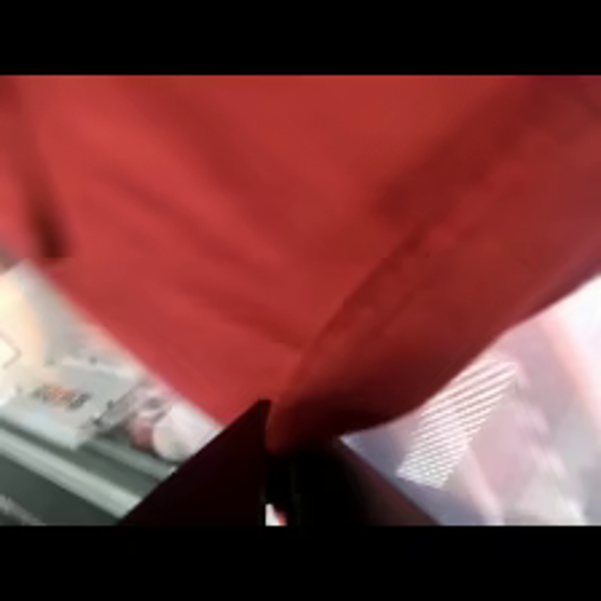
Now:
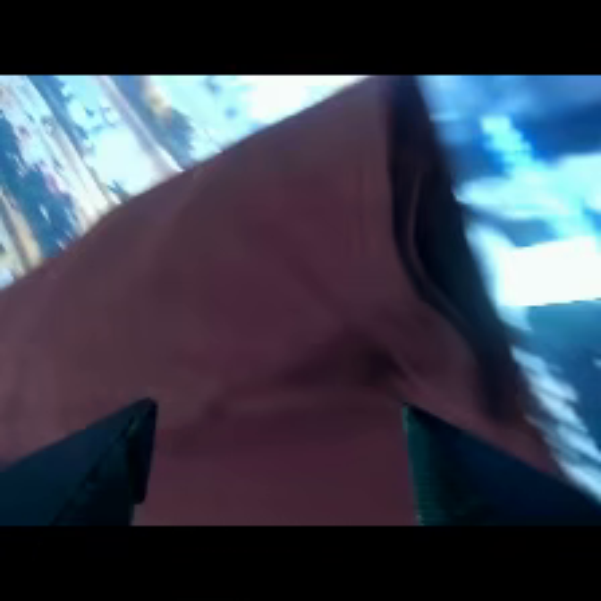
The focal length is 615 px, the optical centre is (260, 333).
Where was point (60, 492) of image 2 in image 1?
on the gripper
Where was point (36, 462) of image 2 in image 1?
on the gripper
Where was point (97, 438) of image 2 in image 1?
on the gripper
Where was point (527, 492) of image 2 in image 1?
on the gripper
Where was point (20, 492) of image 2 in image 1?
on the gripper
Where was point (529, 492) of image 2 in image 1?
on the gripper
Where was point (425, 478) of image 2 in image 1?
on the gripper
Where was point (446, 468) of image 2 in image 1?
on the gripper
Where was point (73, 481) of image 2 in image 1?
on the gripper
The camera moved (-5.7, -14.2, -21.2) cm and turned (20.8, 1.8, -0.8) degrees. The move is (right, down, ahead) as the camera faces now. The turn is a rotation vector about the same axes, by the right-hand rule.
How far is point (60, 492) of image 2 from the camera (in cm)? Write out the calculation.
Match in image 1: it moves with the camera, so can't triangulate
Estimated depth ≈ 11.0 cm
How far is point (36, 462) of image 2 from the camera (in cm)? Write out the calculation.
Match in image 1: it moves with the camera, so can't triangulate
Estimated depth ≈ 12.0 cm
